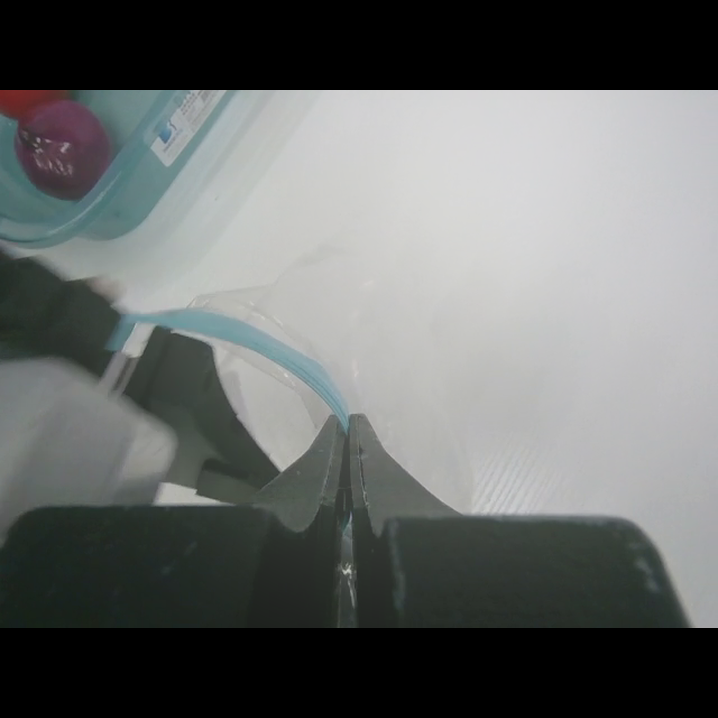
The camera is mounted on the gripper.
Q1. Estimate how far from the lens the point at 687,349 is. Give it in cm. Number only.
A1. 33.1

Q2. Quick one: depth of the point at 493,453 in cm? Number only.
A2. 34.0

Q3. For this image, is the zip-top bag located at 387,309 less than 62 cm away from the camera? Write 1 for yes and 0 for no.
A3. 1

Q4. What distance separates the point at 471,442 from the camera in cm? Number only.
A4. 34.3

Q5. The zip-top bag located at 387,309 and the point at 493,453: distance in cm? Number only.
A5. 14.1

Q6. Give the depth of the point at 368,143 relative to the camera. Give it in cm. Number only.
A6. 37.7

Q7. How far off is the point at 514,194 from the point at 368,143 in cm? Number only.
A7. 13.1

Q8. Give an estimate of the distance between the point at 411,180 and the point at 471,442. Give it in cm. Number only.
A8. 22.2

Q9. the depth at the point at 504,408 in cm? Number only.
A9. 34.3

